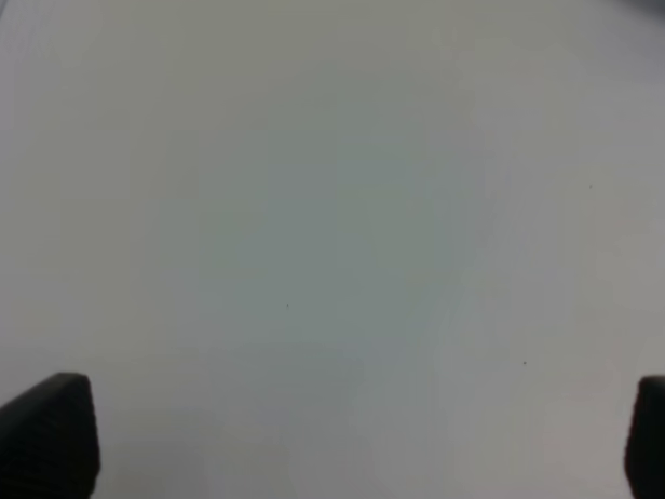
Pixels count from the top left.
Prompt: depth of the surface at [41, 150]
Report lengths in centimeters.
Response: ~42.2 cm

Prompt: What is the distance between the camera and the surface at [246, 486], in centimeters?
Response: ~33.3 cm

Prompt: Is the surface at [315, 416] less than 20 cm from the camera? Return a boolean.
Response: False

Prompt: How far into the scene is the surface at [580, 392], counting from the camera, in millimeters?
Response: ~355 mm

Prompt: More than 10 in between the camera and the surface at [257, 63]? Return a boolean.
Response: True

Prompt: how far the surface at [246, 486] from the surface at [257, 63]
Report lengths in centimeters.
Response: ~28.3 cm

